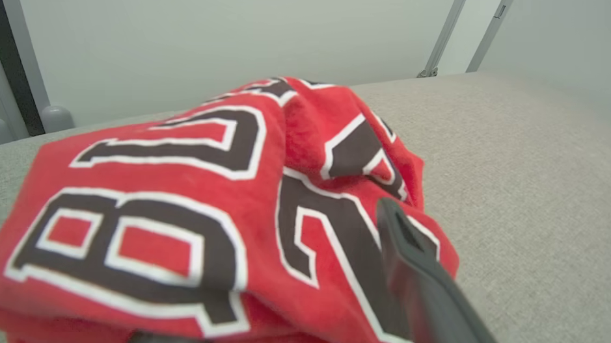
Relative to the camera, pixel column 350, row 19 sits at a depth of 28.4 inches.
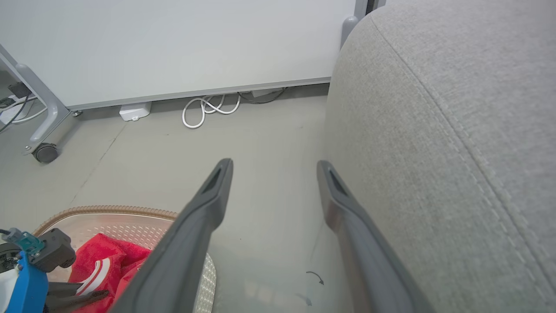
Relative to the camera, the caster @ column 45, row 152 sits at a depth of 24.2 inches.
